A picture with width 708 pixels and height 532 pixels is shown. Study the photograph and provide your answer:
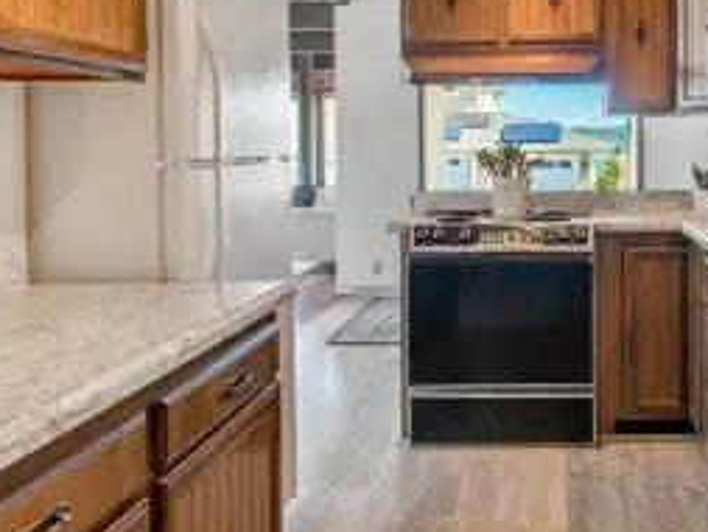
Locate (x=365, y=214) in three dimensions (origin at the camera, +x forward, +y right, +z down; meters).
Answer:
(7.42, 0.13, -0.46)

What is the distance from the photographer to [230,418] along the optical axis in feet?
6.43

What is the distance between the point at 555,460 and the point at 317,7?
6.03 meters

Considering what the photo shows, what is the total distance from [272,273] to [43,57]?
1227 mm

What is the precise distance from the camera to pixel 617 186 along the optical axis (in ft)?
15.5

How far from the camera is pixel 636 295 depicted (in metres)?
3.52

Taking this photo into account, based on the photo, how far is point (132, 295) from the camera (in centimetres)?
218

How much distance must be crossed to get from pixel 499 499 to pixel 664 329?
103 cm

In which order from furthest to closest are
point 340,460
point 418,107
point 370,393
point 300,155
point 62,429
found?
point 300,155, point 418,107, point 370,393, point 340,460, point 62,429

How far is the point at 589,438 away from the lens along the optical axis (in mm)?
3597

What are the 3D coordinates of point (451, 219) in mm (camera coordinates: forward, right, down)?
(3830, 460, -213)

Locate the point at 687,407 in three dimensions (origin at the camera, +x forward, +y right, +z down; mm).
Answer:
(3509, 1449, 626)

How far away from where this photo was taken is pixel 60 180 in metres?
2.44

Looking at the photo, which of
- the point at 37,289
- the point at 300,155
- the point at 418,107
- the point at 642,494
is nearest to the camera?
the point at 37,289

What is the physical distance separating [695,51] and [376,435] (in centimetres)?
230

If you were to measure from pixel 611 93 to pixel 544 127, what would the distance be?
3.61 ft

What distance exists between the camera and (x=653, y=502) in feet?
9.93

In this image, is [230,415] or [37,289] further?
[37,289]

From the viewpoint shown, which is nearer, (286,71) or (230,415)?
(230,415)

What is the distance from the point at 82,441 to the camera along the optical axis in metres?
1.42

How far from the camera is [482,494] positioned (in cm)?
326

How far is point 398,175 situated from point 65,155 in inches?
203

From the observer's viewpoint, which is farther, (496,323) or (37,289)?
(496,323)
